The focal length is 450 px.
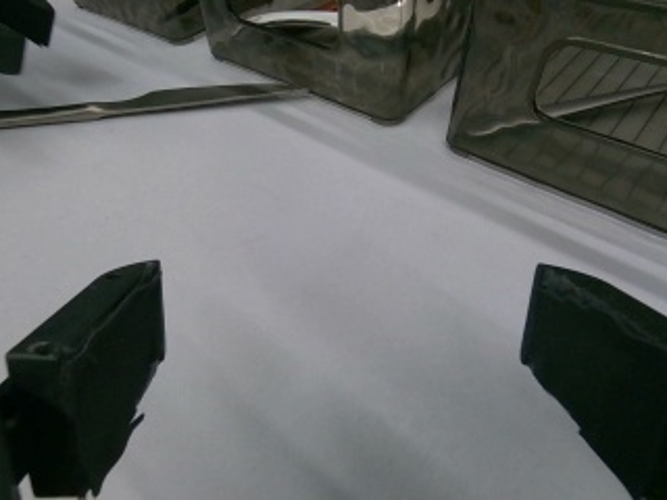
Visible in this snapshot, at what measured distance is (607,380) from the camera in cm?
7.7

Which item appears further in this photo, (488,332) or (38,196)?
(38,196)

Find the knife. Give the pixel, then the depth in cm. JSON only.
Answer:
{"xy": [117, 109], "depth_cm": 25.0}

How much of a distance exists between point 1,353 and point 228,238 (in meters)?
0.093

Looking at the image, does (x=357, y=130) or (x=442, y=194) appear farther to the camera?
(x=357, y=130)

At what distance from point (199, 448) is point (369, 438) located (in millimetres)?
51

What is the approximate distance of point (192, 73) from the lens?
11.19 inches

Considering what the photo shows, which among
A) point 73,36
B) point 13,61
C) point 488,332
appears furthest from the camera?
point 73,36

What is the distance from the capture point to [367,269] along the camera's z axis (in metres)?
0.175

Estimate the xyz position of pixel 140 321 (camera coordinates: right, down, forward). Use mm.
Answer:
(-34, 13, 77)

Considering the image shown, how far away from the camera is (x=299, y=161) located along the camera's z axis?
0.721 ft

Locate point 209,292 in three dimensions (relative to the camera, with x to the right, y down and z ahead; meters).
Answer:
(-0.047, 0.016, 0.170)

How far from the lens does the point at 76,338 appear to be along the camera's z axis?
0.062m

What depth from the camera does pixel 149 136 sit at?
0.785 ft

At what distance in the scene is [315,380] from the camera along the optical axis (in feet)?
0.477

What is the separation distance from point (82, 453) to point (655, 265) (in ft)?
0.622

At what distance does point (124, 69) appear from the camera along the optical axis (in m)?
0.293

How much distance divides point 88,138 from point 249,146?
0.306 ft
